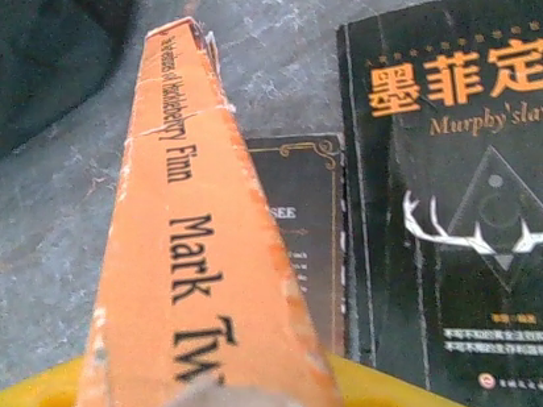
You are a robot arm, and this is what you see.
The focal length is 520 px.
(1) What distance separates pixel [88, 162] from the camera? In m, please.
Solution: 0.393
(2) Depth of pixel [386, 316] from the viewer? In m, please.
Solution: 0.277
(3) Find the depth of pixel [115, 261]. In m, please.
Solution: 0.074
